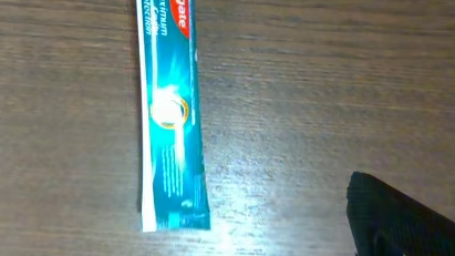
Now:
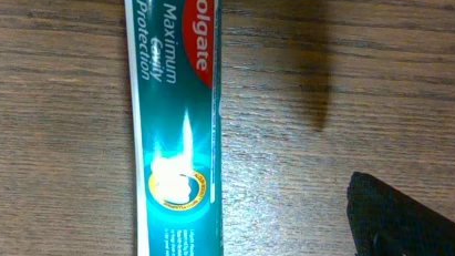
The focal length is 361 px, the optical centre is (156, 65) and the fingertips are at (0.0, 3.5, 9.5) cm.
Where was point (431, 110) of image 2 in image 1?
[343, 66]
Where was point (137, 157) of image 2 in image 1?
[142, 95]
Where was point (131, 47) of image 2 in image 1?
[139, 14]
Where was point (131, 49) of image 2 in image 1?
[139, 16]
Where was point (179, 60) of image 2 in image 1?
[169, 20]
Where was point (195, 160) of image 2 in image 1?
[181, 90]
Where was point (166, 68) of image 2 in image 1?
[161, 25]
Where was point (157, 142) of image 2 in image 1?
[155, 76]
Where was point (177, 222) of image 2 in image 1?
[170, 138]
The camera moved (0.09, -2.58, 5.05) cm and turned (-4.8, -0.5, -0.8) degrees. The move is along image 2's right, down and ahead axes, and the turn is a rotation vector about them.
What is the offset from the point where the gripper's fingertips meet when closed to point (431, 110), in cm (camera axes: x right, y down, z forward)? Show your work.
In image 1: (343, 66)
Lens distortion: small
Corrected for the turn = (343, 66) rotated by (4.8, 0.5, 0.8) degrees = (348, 38)
Shift in x = 348 - 431 = -83 px
Pixels from centre = 348 - 156 = 192 px
Depth = (focal length · move right - pixels from centre · move ahead) / shift = (361 · 0.09 - 192 · 5.05) / (-83) = (32.49 - 969.6) / (-83) = -937.11 / (-83) = 11.3 cm
Right of the camera = (x - centre x) · depth / focal length = (431 - 156) · 11.3 / 361 = 8.6 cm
Down from the camera = (y - centre y) · depth / focal length = (110 - 65) · 11.3 / 361 = 1.4 cm
Offset = (right, down, depth) - fingertips = (8.6, 1.4, 11.3) - (0.0, 3.5, 9.5) = (8.6, -2.1, 1.8) cm
Between the fingers? no
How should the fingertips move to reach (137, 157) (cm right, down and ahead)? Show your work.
In image 1: (142, 95)
Lens distortion: small
Corrected for the turn = (142, 95) rotated by (4.8, 0.5, 0.8) degrees = (145, 65)
Shift in y = 65 - 157 = -92 px
Pixels from centre = 65 - 65 = 0 px
Depth = (focal length · move down - pixels from centre · move ahead) / shift = (361 · (-2.58) - 0 · 5.05) / (-92) = (-931.38 - 0) / (-92) = -931.38 / (-92) = 10.1 cm
Right of the camera = (x - centre x) · depth / focal length = (137 - 156) · 10.1 / 361 = -0.5 cm
Down from the camera = (y - centre y) · depth / focal length = (157 - 65) · 10.1 / 361 = 2.6 cm
Offset = (right, down, depth) - fingertips = (-0.5, 2.6, 10.1) - (0.0, 3.5, 9.5) = (-0.5, -0.9, 0.6) cm
Between the fingers? maybe
